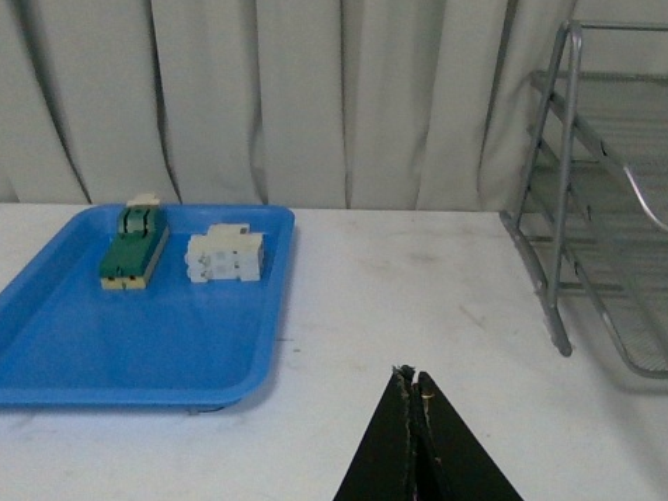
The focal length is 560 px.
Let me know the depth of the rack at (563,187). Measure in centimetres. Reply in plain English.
Along the camera's viewing axis, the rack at (563,187) is 49 centimetres out.
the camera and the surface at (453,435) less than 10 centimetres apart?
yep
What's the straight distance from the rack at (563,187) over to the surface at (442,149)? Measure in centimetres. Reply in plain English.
Going straight from the rack at (563,187) to the surface at (442,149) covers 21 centimetres.
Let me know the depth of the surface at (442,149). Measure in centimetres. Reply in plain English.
The distance from the camera to the surface at (442,149) is 68 centimetres.
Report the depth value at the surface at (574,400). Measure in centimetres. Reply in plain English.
From where the picture was taken, the surface at (574,400) is about 46 centimetres away.
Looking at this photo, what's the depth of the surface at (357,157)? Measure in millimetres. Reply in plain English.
Relative to the camera, the surface at (357,157) sits at a depth of 700 millimetres.
